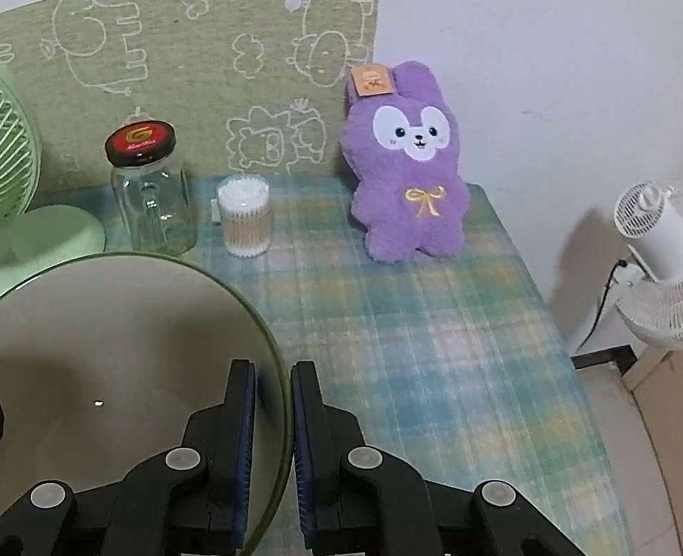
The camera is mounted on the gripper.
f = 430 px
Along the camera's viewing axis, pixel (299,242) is 0.483 meters out.
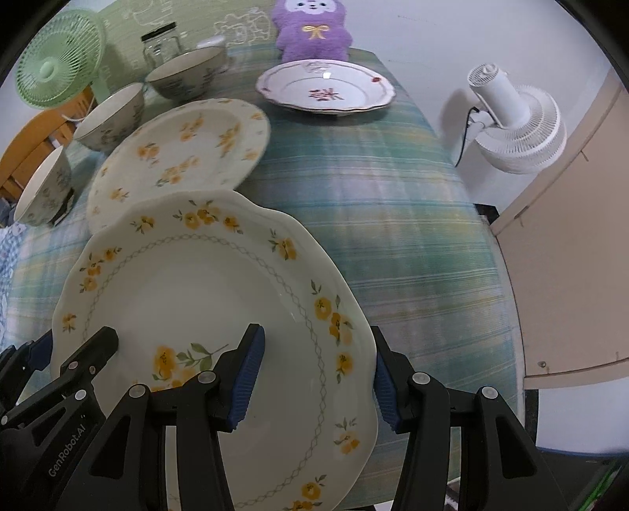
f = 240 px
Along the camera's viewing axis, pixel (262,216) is 0.120 meters out.
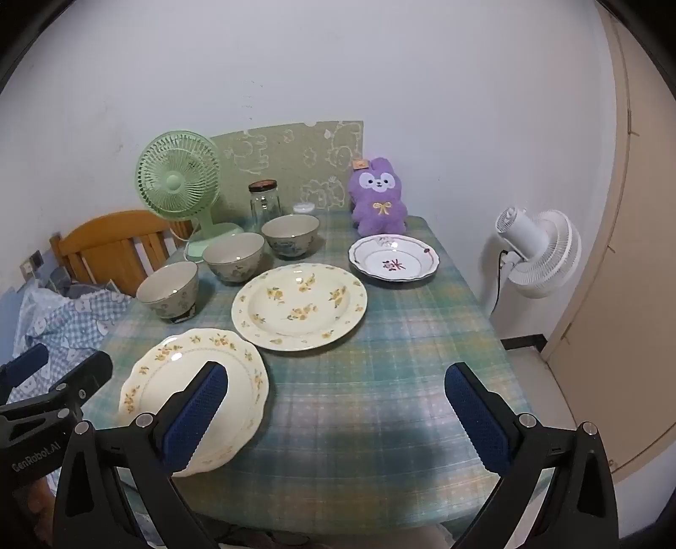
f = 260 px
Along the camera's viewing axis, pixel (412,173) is 0.661 meters out.
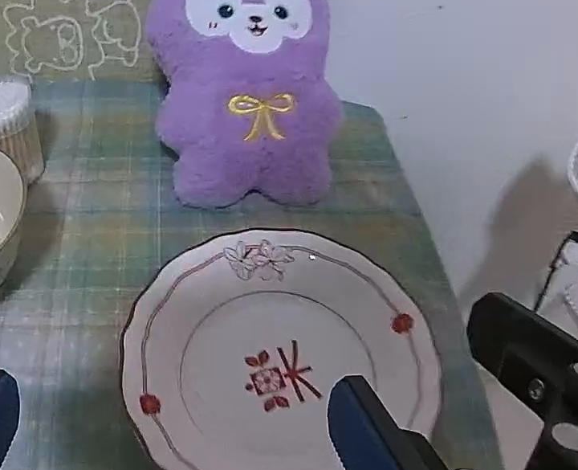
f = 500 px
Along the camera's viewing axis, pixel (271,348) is 0.284 meters out.
